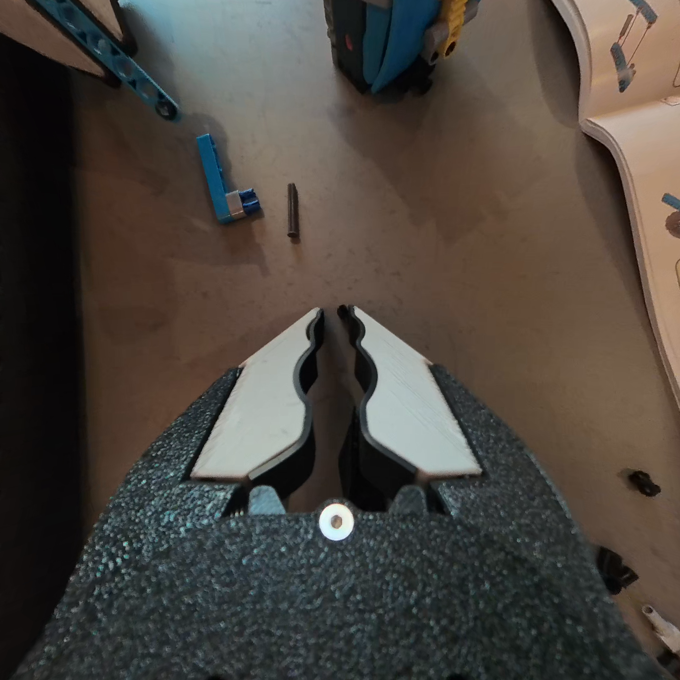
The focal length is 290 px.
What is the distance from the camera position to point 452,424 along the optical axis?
0.244ft

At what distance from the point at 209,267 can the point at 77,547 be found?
0.531ft

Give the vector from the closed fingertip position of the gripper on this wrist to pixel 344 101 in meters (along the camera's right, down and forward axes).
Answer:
(0.003, -0.125, 0.016)

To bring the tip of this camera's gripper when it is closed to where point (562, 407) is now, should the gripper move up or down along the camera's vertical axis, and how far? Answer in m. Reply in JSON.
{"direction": "down", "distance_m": 0.048}

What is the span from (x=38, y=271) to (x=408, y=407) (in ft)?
0.685

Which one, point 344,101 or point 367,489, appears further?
point 344,101

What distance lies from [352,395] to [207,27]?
24.7 centimetres

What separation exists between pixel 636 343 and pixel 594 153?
103 mm

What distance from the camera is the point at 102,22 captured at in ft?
0.323

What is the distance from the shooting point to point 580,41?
0.475 feet

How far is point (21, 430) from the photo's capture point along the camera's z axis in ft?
0.476

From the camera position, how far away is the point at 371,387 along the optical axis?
9.3 centimetres

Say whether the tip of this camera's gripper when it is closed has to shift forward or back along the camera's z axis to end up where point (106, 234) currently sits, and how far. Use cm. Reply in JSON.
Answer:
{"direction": "forward", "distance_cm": 2.0}

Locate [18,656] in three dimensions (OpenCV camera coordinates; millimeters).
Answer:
(-150, 148, 133)

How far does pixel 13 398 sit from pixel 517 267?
0.269 metres

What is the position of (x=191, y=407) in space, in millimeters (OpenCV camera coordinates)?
(-42, 19, 80)

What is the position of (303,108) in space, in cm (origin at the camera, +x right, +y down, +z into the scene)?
(-2.2, -13.8, 17.0)

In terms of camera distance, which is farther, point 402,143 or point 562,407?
point 402,143

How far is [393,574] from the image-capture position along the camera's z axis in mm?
45

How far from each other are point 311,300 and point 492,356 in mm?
100

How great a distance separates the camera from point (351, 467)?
14.6 centimetres

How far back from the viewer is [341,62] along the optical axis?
0.164 metres

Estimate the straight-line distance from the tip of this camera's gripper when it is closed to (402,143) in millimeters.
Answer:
104

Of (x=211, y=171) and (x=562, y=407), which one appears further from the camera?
(x=211, y=171)

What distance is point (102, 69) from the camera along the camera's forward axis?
0.105 m
